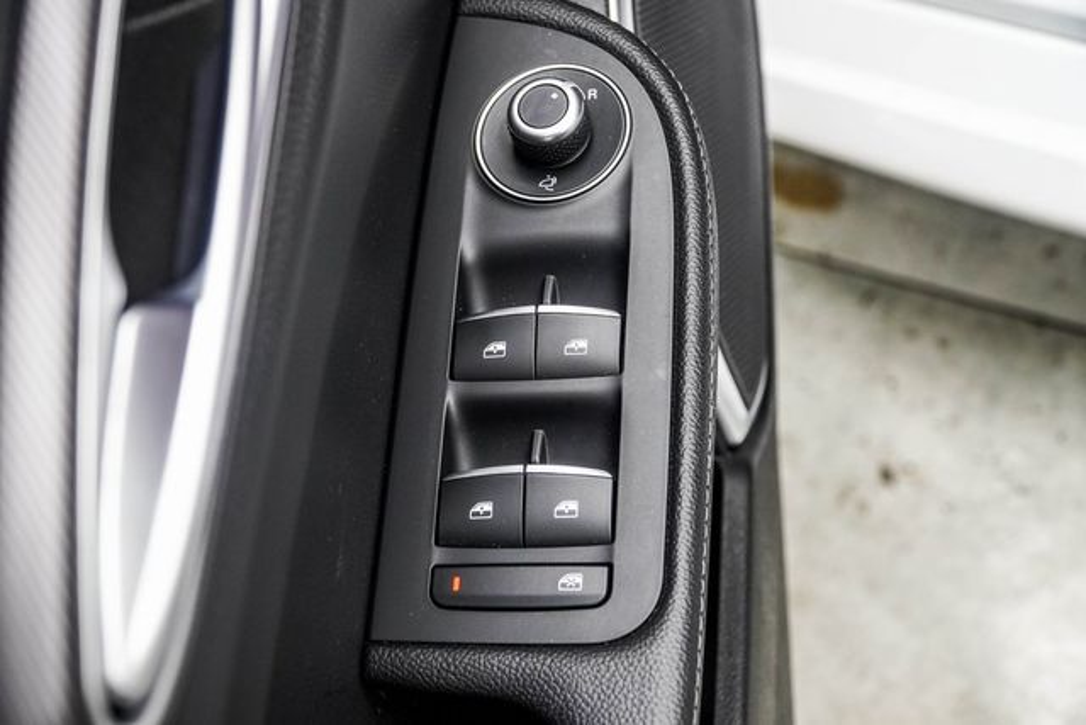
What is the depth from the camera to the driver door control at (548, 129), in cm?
50.8
